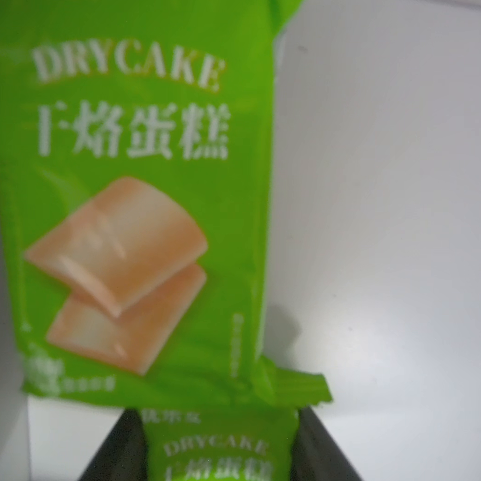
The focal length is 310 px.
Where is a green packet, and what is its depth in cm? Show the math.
Pixel: (214, 451)
Opposite edges: (147, 449), (291, 449)
Size in pixels = 291 - 147 = 144 px
Real size ≈ 3.2 cm
Distance from the camera = focal length × real size / size in pixels = 310 × 3.2 / 144 = 6.9 cm
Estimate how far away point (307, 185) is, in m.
0.07
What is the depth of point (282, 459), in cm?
6.9
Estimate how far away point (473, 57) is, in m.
0.06
